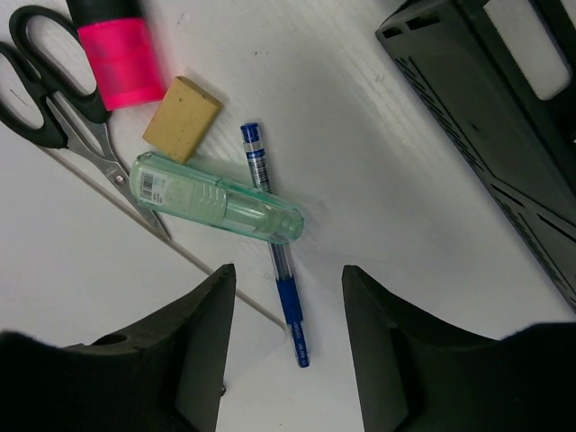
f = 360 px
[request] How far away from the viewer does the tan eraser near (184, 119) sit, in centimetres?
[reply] 15.4 cm
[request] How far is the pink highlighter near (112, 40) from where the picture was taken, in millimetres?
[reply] 139 mm
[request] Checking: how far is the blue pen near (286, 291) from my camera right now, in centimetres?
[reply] 19.4 cm
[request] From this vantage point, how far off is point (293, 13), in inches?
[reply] 5.8 in
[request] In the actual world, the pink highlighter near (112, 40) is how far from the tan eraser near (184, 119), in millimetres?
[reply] 39 mm
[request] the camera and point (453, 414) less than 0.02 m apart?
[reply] No
